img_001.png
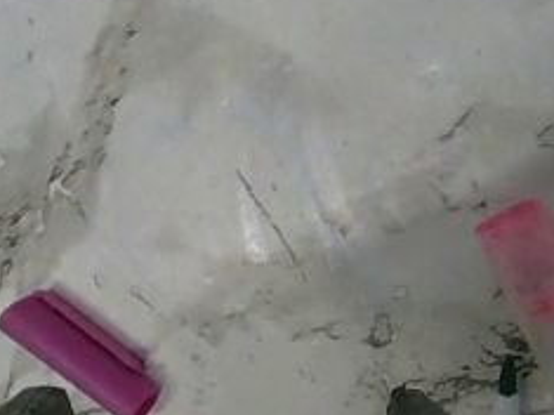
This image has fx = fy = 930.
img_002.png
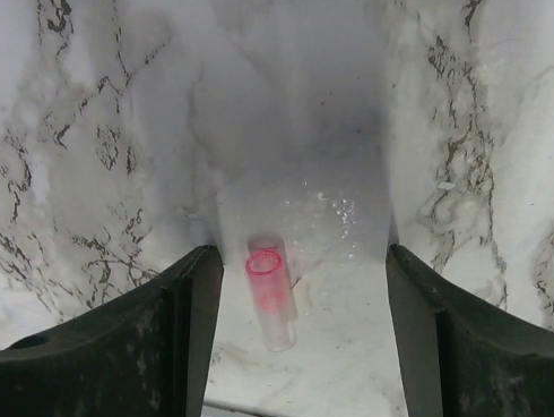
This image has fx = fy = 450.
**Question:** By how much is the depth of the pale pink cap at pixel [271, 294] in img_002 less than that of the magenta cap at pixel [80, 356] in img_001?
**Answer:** 5.3 centimeters

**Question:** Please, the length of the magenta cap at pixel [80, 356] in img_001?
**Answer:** 4.2 centimeters

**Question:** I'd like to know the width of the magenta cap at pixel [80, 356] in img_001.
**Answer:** 1.6 centimeters

